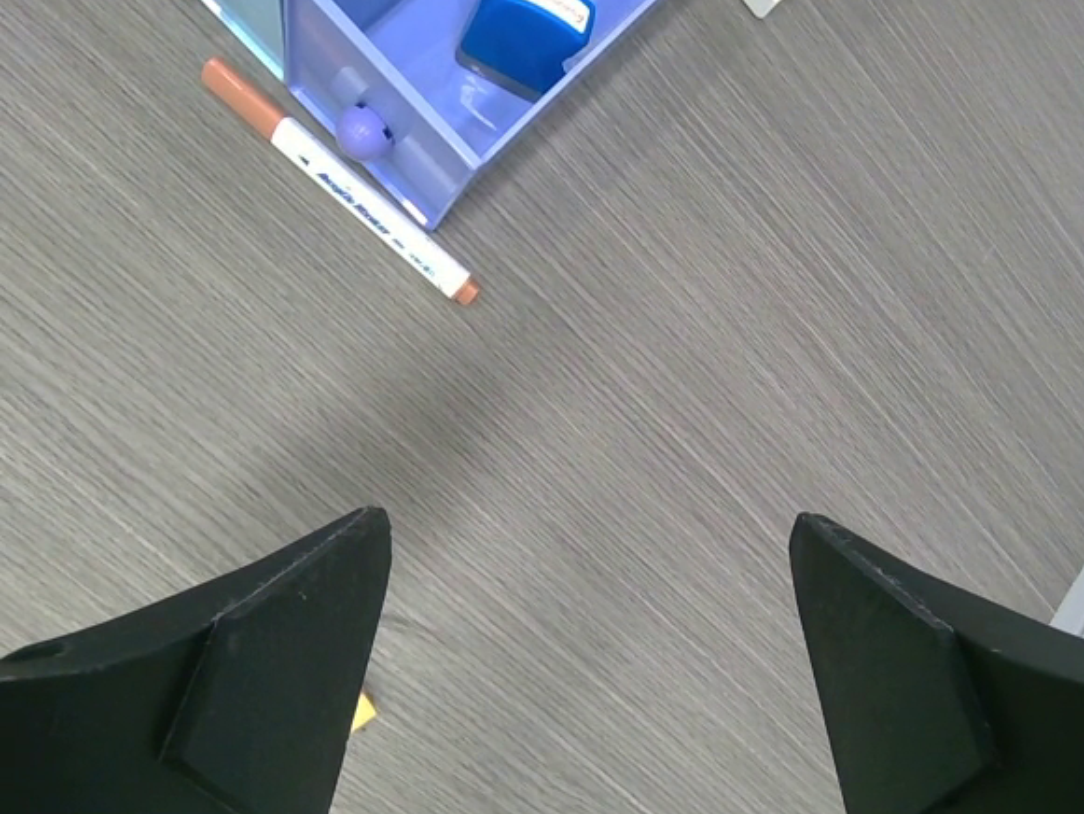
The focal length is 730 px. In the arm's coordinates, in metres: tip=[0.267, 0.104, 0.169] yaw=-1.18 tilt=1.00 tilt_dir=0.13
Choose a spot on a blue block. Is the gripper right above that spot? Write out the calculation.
Blue block: pixel (527, 27)
Going straight down, the gripper lands at: (450, 508)
Offset right in the picture ≈ 0.013 m
Offset up in the picture ≈ 0.173 m
Picture right, in the arm's axes = (cos(yaw), sin(yaw)) = (cos(-1.18), sin(-1.18)) = (0.381, -0.925)
Picture up, in the arm's axes = (-sin(yaw), cos(yaw)) = (0.925, 0.381)
Move = offset right × picture right + offset up × picture up = 0.013 × (0.381, -0.925) + 0.173 × (0.925, 0.381) = (0.165, 0.054) m
New position = tip + move = (0.267, 0.104) + (0.165, 0.054) = (0.432, 0.158) m
Distance to move = √(0.165² + 0.054²) = 0.174 m
Lined up (within 0.02 m)? 0.174 ≥ 0.02, so no
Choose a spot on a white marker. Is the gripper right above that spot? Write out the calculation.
White marker: pixel (336, 180)
Going straight down, the gripper lands at: (450, 508)
Offset right in the picture ≈ -0.048 m
Offset up in the picture ≈ 0.122 m
Picture right, in the arm's axes = (cos(yaw), sin(yaw)) = (cos(-1.18), sin(-1.18)) = (0.381, -0.925)
Picture up, in the arm's axes = (-sin(yaw), cos(yaw)) = (0.925, 0.381)
Move = offset right × picture right + offset up × picture up = -0.048 × (0.381, -0.925) + 0.122 × (0.925, 0.381) = (0.095, 0.091) m
New position = tip + move = (0.267, 0.104) + (0.095, 0.091) = (0.362, 0.195) m
Distance to move = √(0.095² + 0.091²) = 0.132 m
Lined up (within 0.02 m)? 0.132 ≥ 0.02, so no
